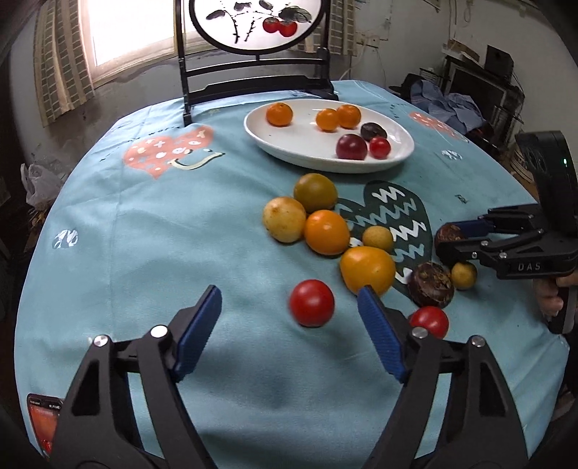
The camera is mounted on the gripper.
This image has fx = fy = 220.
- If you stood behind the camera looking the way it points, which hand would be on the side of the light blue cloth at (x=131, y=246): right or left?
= left
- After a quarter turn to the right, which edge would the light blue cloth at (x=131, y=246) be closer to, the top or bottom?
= top
